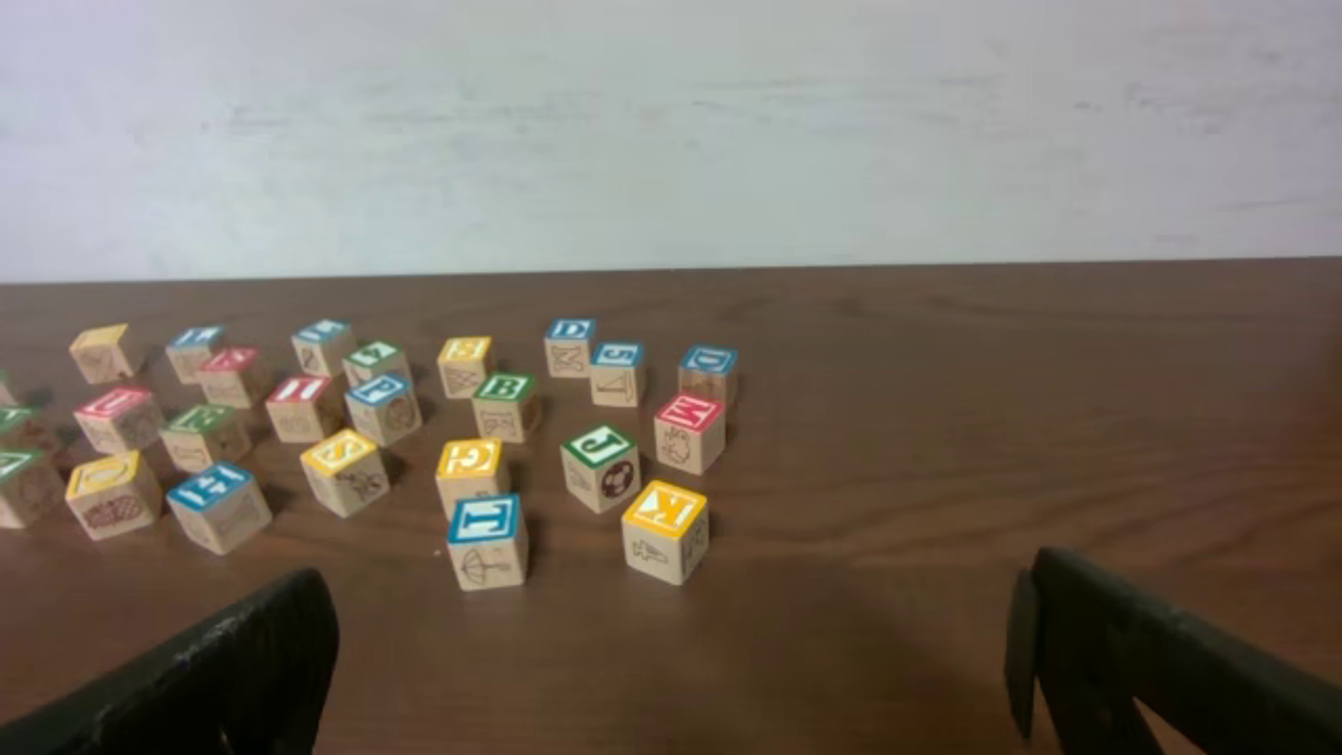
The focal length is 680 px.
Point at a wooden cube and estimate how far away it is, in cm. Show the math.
Pixel: (487, 531)
Opposite edges: (482, 497), (493, 589)
Apparent span = √((493 - 482)² + (589 - 497)²) = 93 px
Actual span ≈ 4.2 cm
Distance from the camera = focal length · actual span / apparent span = 680 · 4.2 / 93 = 30.7 cm
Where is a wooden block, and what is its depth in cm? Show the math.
Pixel: (598, 458)
Opposite edges: (567, 486), (637, 451)
Apparent span = √((637 - 567)² + (486 - 451)²) = 78 px
Actual span ≈ 4.2 cm
Distance from the camera = focal length · actual span / apparent span = 680 · 4.2 / 78 = 36.6 cm
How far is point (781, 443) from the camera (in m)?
0.396
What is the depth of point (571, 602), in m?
0.305
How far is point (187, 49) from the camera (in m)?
0.550
